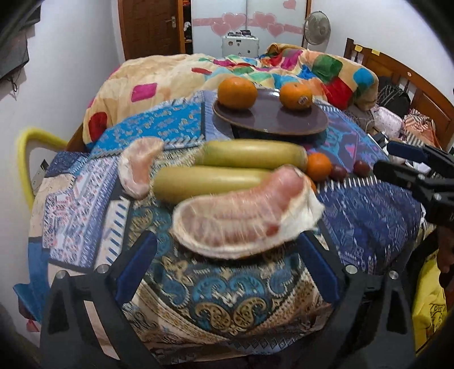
please estimate depth for the big pomelo wedge
(in cm)
12.2 centimetres.
Is the big pomelo wedge's width bigger than 12 centimetres?
No.
